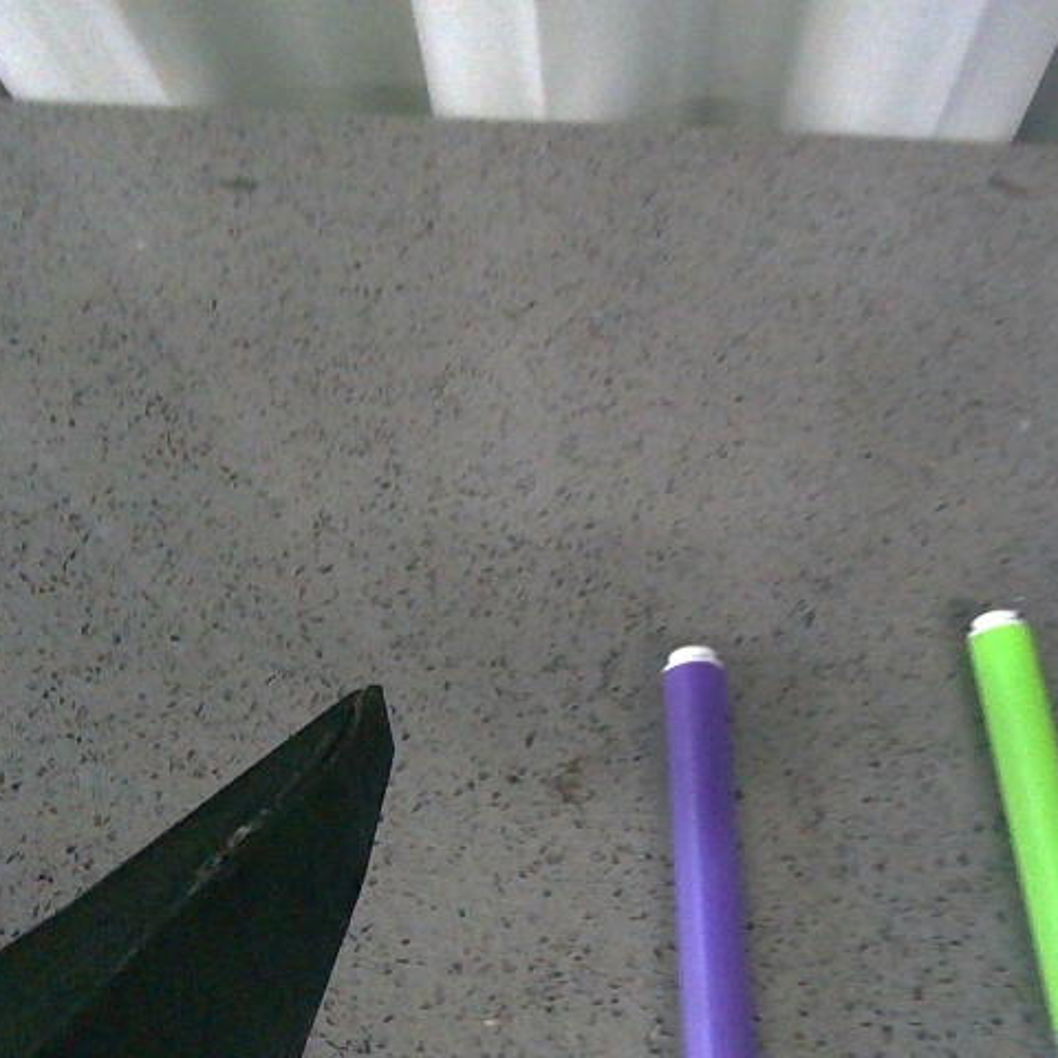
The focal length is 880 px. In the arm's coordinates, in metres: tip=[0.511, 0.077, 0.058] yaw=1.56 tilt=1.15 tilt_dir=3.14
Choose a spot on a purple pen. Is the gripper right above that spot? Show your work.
Purple pen: pixel (717, 1019)
Spot straight below the gripper: (687, 937)
Error right in the picture ≈ 0.006 m
Error up in the picture ≈ -0.016 m
Picture right, in the arm's axes = (cos(yaw), sin(yaw)) = (cos(1.56), sin(1.56)) = (0.011, 1.000)
Picture up, in the arm's axes = (-sin(yaw), cos(yaw)) = (-1.000, 0.011)
Move = error right · picture right + error up · picture up = 0.006 · (0.011, 1.000) + (-0.016) · (-1.000, 0.011) = (0.016, 0.006) m
New position = tip + move = (0.511, 0.077) + (0.016, 0.006) = (0.527, 0.083) m
Distance to move = √(0.016² + 0.006²) = 0.017 m
Lined up (within 0.02 m)? 0.017 < 0.02, so yes
